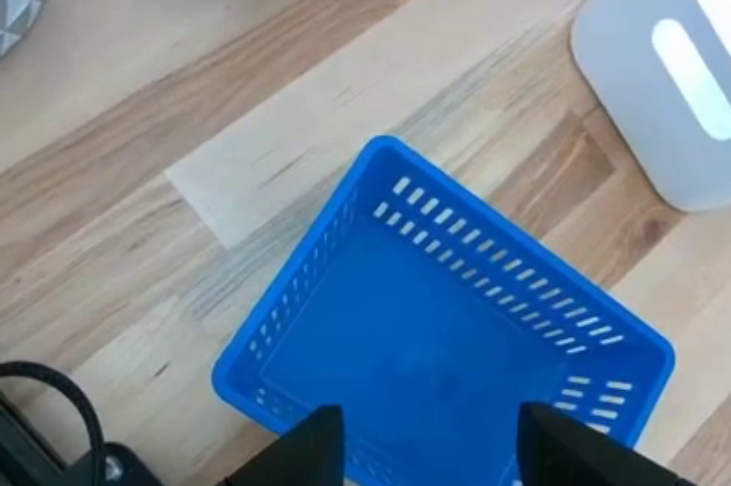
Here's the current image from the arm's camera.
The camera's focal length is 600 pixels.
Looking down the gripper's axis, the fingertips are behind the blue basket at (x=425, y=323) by 17 cm.
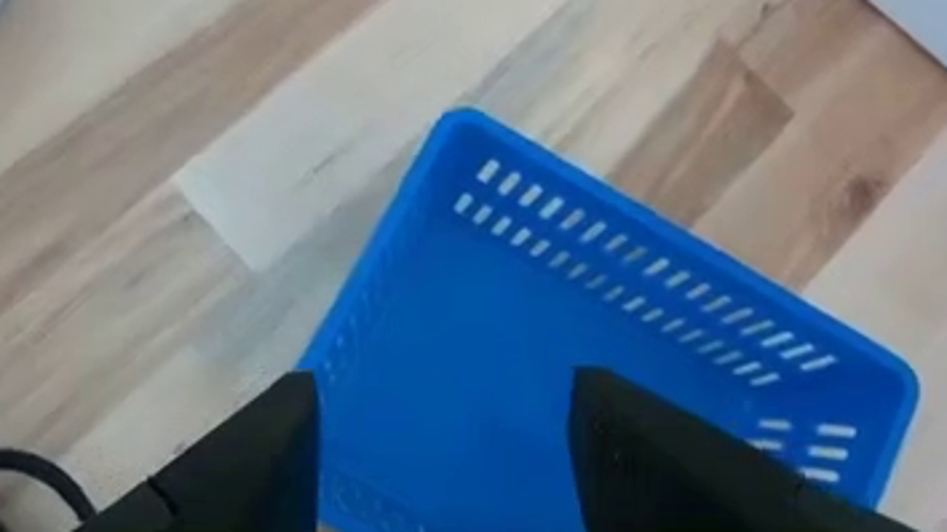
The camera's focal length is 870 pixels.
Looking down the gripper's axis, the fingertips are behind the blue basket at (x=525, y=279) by 17 cm.
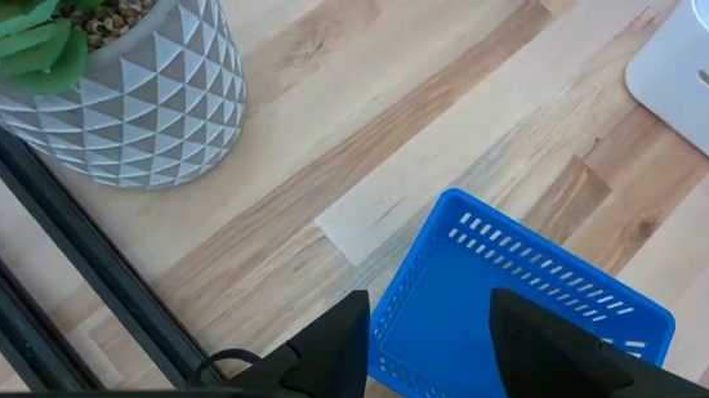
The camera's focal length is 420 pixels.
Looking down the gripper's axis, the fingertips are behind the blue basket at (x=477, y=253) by 17 cm.
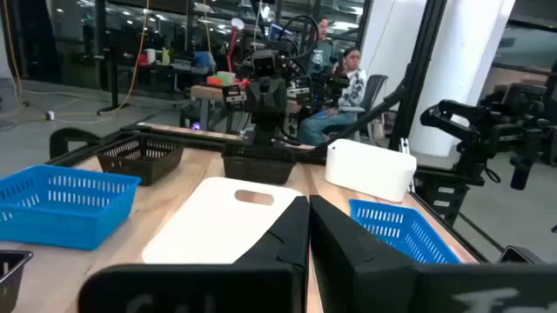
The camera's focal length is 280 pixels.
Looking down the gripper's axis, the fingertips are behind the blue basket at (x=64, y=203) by 26 cm.
